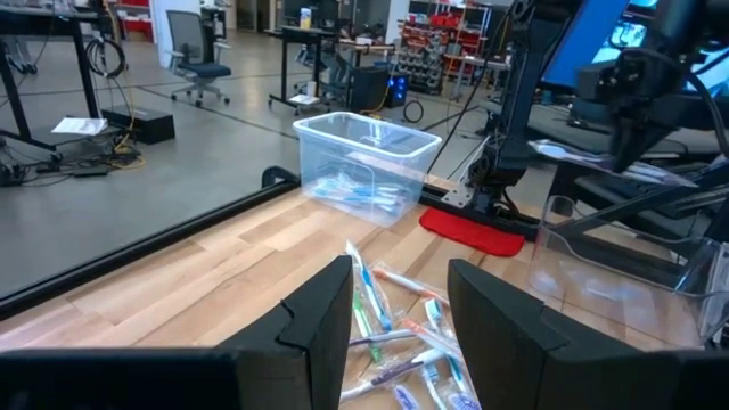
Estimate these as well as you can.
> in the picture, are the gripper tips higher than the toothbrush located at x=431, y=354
Yep
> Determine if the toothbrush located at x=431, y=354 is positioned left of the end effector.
Nope
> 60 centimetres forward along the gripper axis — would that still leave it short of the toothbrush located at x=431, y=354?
Nope
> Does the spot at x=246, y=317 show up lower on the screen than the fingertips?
Yep
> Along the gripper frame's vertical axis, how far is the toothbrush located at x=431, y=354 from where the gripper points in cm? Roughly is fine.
Down: 23 centimetres
